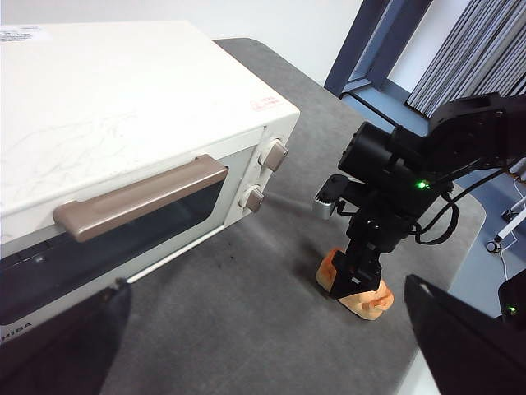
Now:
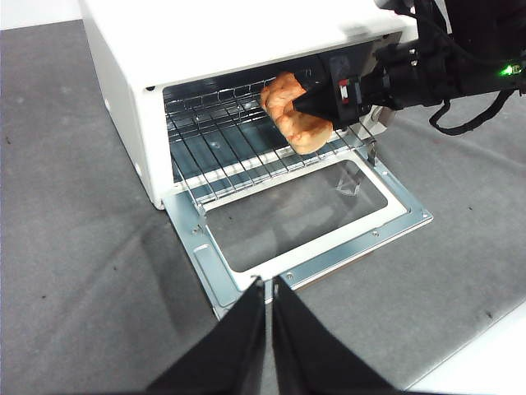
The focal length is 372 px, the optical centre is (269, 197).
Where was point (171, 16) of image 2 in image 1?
out of view
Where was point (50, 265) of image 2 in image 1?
out of view
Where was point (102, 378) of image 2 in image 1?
out of view
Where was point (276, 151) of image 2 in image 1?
[131, 262]
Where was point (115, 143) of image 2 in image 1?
out of view
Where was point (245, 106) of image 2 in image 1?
hidden
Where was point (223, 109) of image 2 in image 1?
hidden
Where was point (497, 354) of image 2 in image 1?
out of view
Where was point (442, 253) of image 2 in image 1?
[325, 343]
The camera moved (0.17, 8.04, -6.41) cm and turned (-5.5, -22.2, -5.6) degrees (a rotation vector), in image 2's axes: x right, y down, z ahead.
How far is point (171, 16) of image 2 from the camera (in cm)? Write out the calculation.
In image 1: out of view, so can't triangulate
Estimated depth ≈ 35.5 cm
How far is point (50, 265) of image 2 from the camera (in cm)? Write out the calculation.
In image 1: out of view, so can't triangulate
Estimated depth ≈ 40.5 cm
